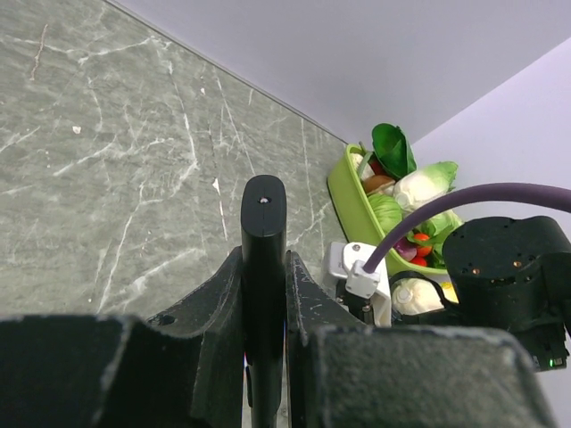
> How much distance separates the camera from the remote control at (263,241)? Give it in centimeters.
About 9.4 cm from the camera.
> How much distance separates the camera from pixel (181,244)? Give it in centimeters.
About 38.9 cm from the camera.
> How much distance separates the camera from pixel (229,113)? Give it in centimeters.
About 60.0 cm from the camera.
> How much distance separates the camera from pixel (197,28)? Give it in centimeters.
About 62.4 cm from the camera.
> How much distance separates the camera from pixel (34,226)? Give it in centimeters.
About 29.2 cm from the camera.
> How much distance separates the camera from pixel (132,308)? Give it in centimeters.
About 31.5 cm from the camera.
